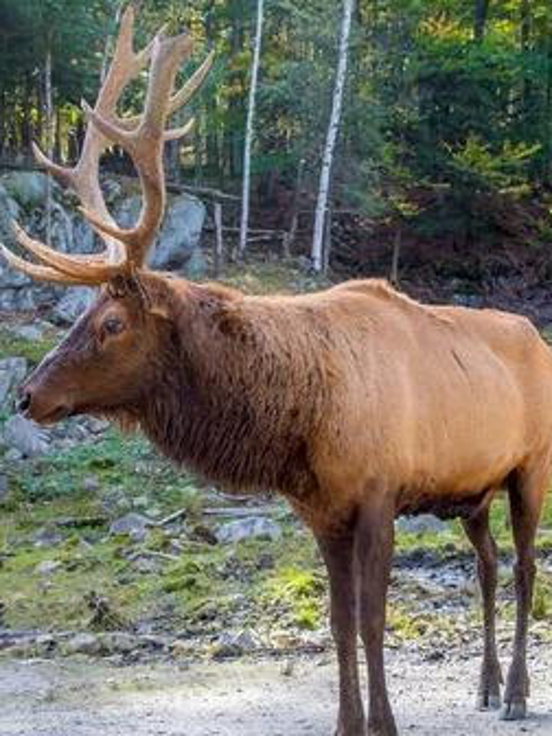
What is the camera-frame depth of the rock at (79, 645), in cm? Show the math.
Edge pixels: (60, 644), (102, 645)
True size across the line of sight ≈ 31.6 cm
Size in pixels = √((102 − 60)² + (645 − 644)²) = 42 px
Focal length ≈ 1250 px
Depth = focal length × true size / size in pixels = 1250 × 31.6 / 42 = 940.5 cm
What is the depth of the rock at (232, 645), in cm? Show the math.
Edge pixels: (212, 652), (256, 641)
True size across the line of sight ≈ 33.0 cm
Size in pixels = √((256 − 212)² + (652 − 641)²) = 45 px
Depth = focal length × true size / size in pixels = 1250 × 33.0 / 45 = 916.7 cm
